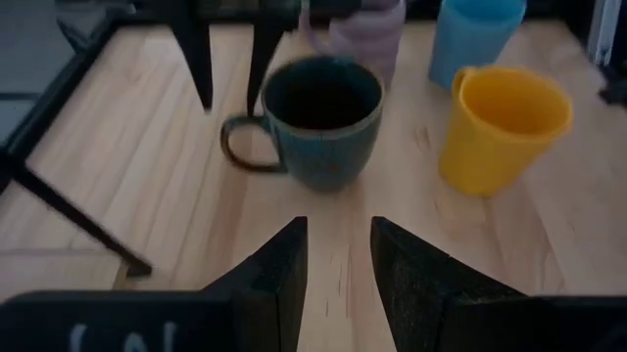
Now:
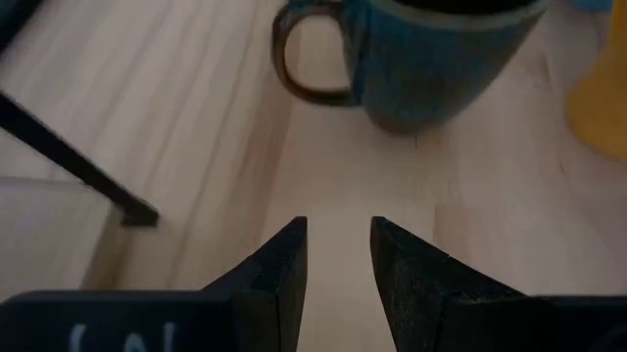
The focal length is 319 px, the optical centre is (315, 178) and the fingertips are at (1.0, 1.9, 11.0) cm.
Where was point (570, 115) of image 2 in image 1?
[440, 169]
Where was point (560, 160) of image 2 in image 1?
[435, 200]
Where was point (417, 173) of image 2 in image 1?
[337, 219]
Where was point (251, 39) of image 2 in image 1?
[216, 133]
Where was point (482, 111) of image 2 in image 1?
[381, 167]
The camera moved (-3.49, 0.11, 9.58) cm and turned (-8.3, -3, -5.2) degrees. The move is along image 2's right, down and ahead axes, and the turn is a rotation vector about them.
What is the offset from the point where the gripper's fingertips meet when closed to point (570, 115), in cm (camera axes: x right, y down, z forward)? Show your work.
In image 1: (440, 169)
Lens distortion: small
Without the rotation = (440, 169) rotated by (8.3, 3, 5.2) degrees = (464, 134)
Shift in x = 464 − 570 = -106 px
Pixels from centre = 464 − 315 = 149 px
Depth = (focal length × move right − pixels from centre × move ahead) ÷ shift = (319 × (-3.49) − 149 × 9.58) ÷ (-106) = (-1113.31 − 1427.42) ÷ (-106) = -2540.73 ÷ (-106) = 24.0 cm
Right of the camera ≈ 19.5 cm
Down from the camera ≈ -4.8 cm
From the fingertips = (right, down, depth) − fingertips = (19.5, -4.8, 24.0) − (1.0, 1.9, 11.0) = (18.5, -6.7, 13.0) cm
Between the fingers? no
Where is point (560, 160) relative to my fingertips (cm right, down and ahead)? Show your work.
In image 1: (435, 200)
Lens distortion: small
Without the rotation = (435, 200) rotated by (8.3, 3, 5.2) degrees = (454, 166)
Shift in x = 454 − 560 = -106 px
Pixels from centre = 454 − 315 = 139 px
Depth = (focal length × move right − pixels from centre × move ahead) ÷ shift = (319 × (-3.49) − 139 × 9.58) ÷ (-106) = (-1113.31 − 1331.62) ÷ (-106) = -2444.93 ÷ (-106) = 23.1 cm
Right of the camera ≈ 18.1 cm
Down from the camera ≈ -1.3 cm
From the fingertips = (right, down, depth) − fingertips = (18.1, -1.3, 23.1) − (1.0, 1.9, 11.0) = (17.1, -3.2, 12.1) cm
Between the fingers? no
